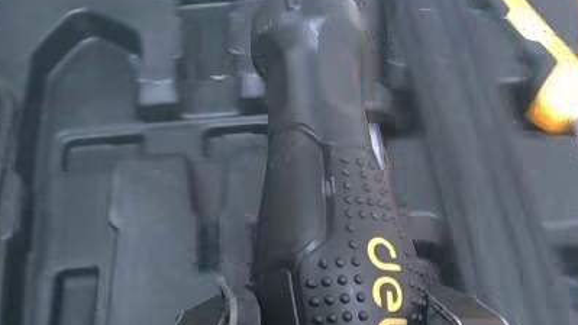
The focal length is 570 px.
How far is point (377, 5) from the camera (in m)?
0.203
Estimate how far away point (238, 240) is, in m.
0.165
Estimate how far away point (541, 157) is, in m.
0.166
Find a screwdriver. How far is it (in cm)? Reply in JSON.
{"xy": [338, 282], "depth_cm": 8.2}
